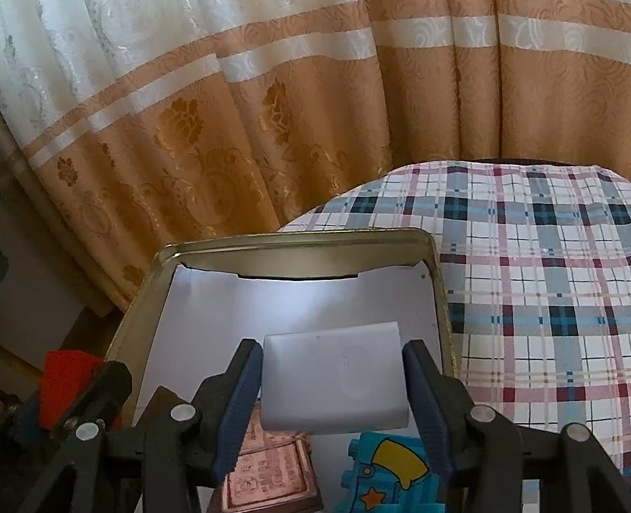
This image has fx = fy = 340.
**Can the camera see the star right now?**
Yes.

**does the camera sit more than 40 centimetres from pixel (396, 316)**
No.

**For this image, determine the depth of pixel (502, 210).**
25.6 centimetres.

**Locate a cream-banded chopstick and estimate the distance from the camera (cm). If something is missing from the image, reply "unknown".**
unknown

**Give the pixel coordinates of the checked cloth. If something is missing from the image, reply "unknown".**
(602, 299)

